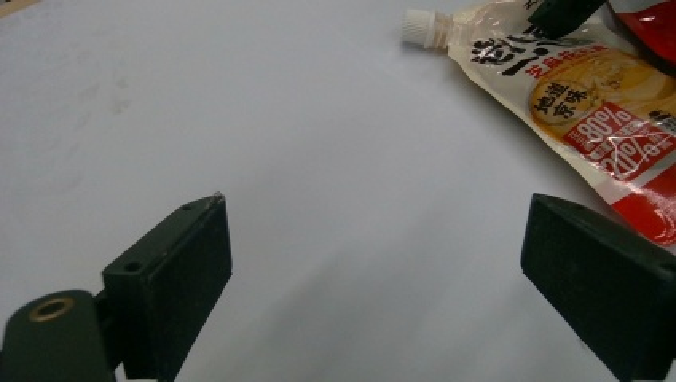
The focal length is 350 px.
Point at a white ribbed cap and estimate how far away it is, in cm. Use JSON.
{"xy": [418, 19], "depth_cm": 19.4}
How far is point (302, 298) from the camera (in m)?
0.13
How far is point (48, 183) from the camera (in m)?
0.18
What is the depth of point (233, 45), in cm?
22.9
